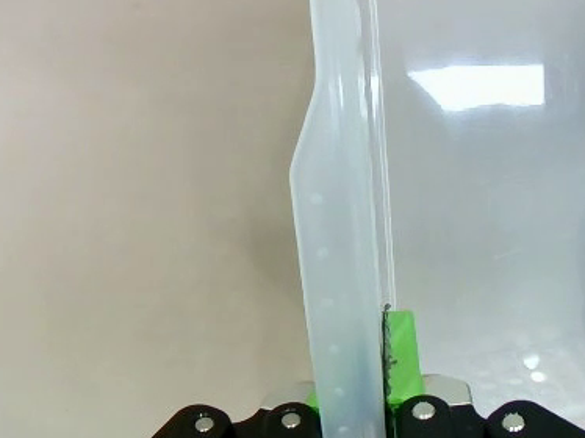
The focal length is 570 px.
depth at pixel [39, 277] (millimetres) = 233
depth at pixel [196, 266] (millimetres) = 218
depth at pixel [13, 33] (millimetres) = 196
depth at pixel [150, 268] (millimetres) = 222
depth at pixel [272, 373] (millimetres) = 231
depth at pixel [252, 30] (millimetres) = 183
